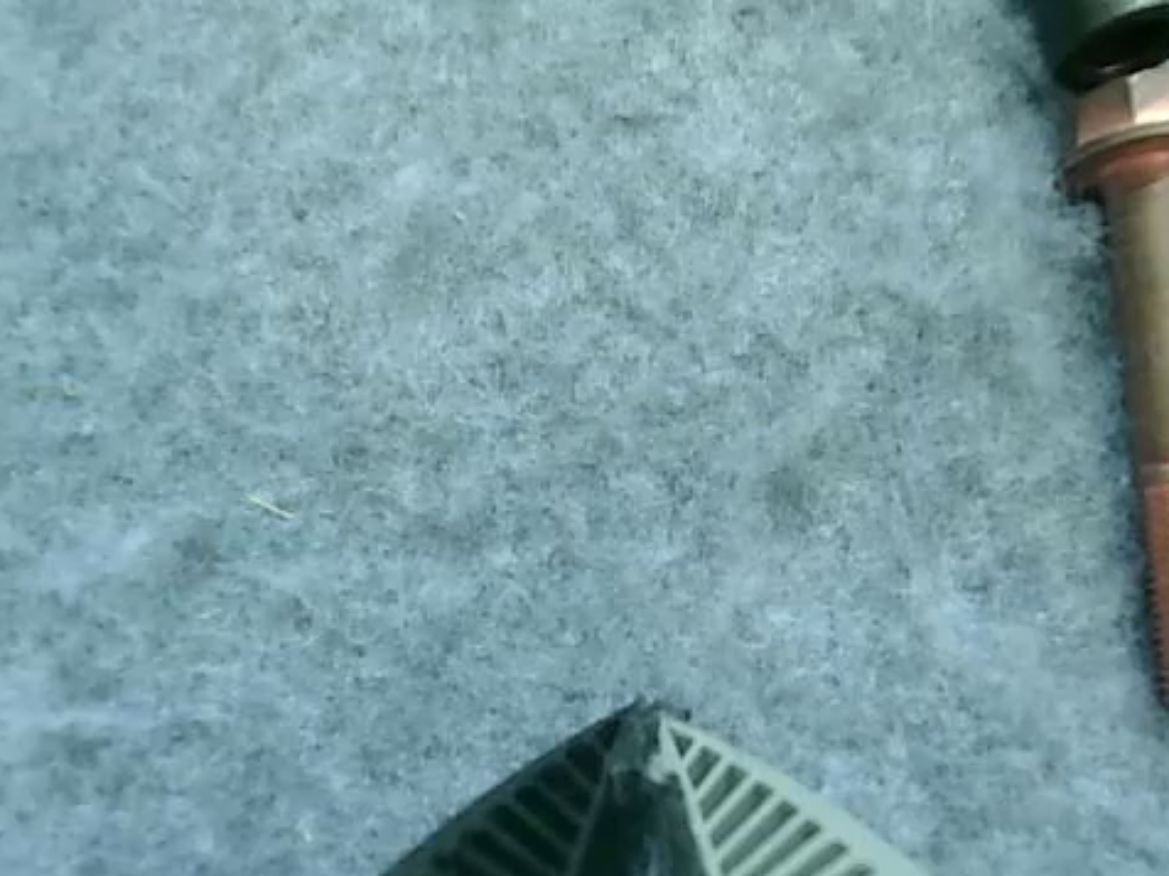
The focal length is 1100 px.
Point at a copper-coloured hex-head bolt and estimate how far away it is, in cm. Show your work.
Location: (1150, 138)
Opposite edges: (1146, 72), (1154, 617)
Apparent span = sqrt((1154 - 1146)^2 + (617 - 72)^2) = 545 px
True span ≈ 6.3 cm
Depth = focal length * true span / apparent span = 1100 * 6.3 / 545 = 12.7 cm
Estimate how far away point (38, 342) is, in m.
0.149
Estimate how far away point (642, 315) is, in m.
0.144
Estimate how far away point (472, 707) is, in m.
0.140
